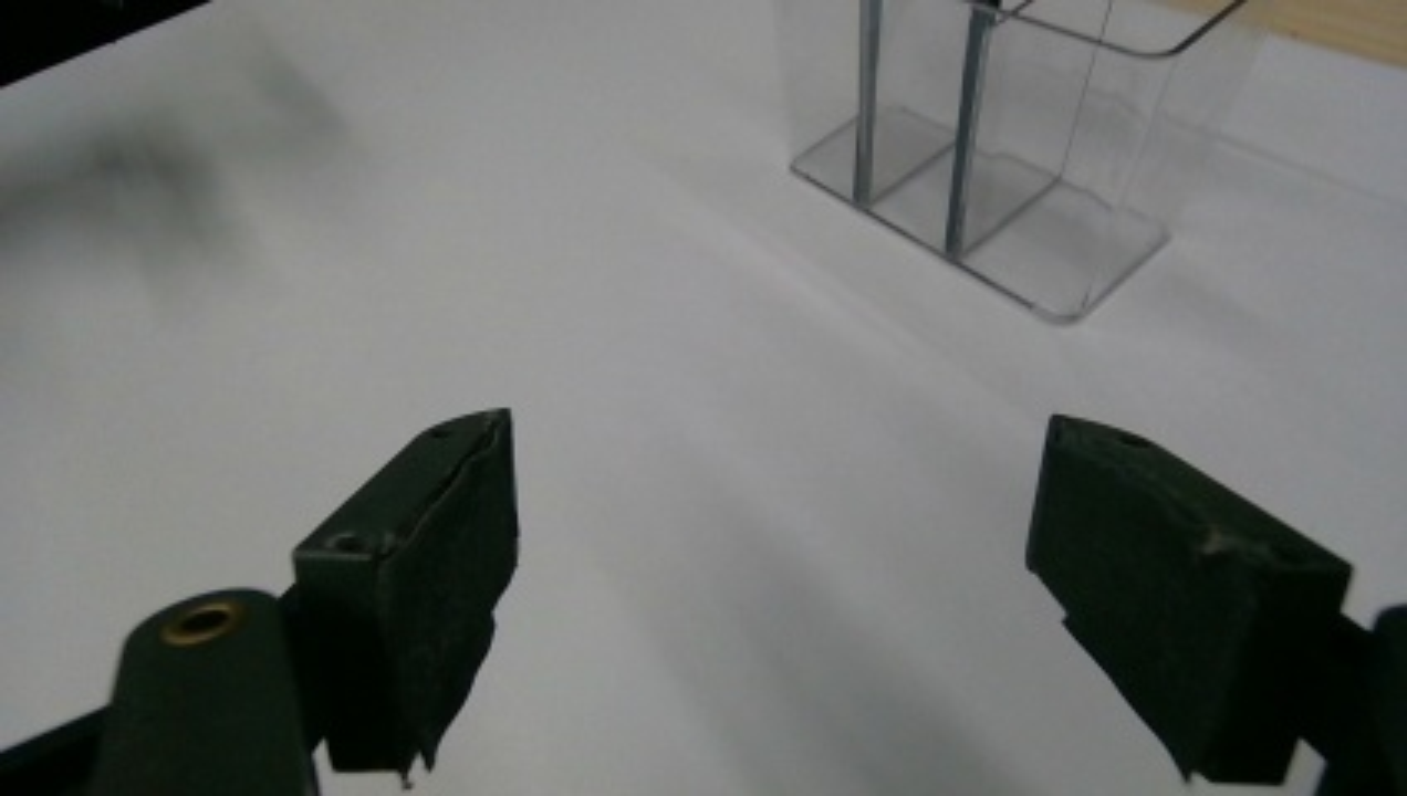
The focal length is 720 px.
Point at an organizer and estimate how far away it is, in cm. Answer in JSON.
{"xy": [1003, 127], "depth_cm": 19.3}
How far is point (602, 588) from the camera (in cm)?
19.6
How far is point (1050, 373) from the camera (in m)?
0.211
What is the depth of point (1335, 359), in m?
0.200
